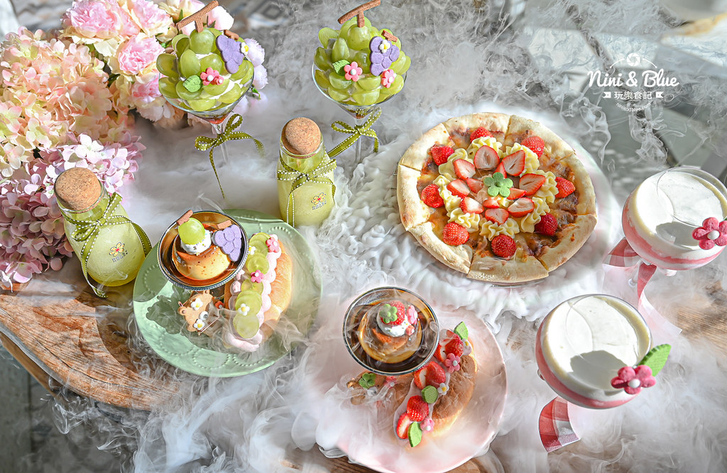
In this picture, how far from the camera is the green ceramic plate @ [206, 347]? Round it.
70 cm

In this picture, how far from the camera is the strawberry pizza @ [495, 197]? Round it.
77 cm

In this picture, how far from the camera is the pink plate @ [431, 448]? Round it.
64 cm

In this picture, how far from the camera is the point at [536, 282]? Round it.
74 cm

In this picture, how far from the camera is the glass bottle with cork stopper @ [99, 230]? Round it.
68 cm

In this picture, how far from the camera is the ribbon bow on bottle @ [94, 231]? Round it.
68 cm

